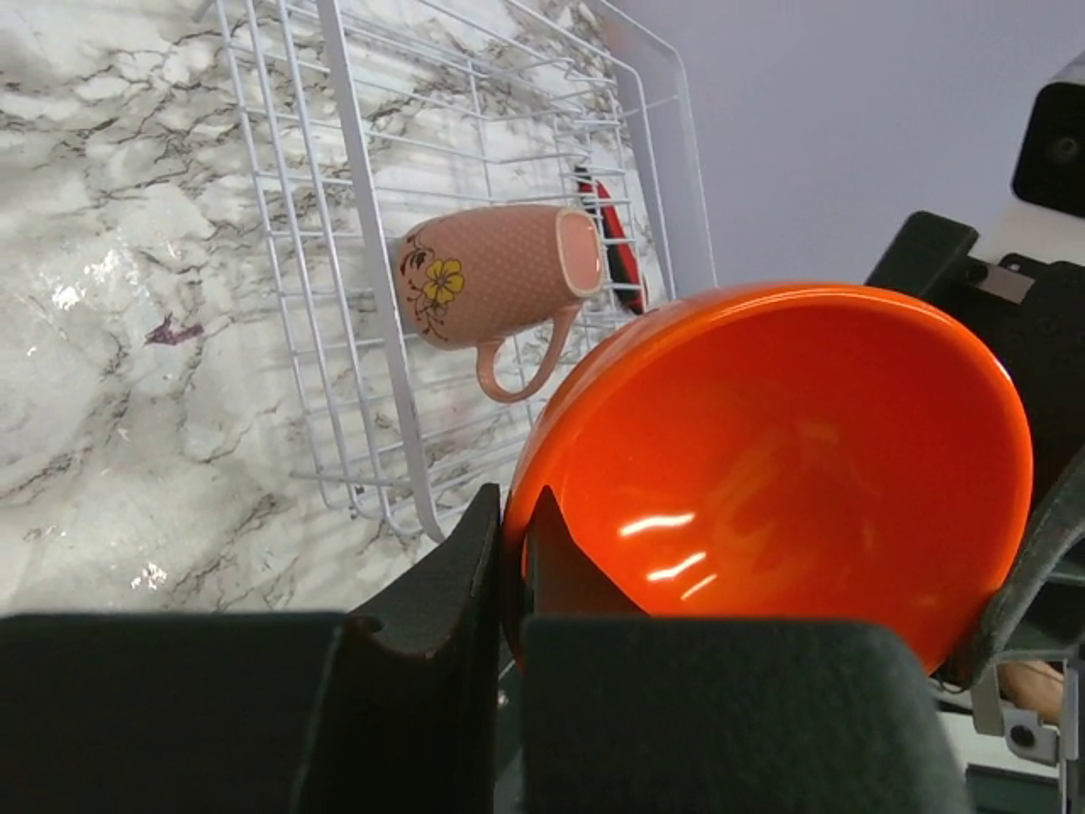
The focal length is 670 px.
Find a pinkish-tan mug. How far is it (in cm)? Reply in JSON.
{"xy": [484, 275], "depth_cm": 35.9}
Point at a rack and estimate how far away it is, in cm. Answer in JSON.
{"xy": [394, 114], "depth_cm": 43.9}
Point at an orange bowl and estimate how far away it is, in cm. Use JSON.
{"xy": [770, 450], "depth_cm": 17.8}
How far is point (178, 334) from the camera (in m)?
0.307
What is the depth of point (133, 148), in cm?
29.7
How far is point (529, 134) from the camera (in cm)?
57.7
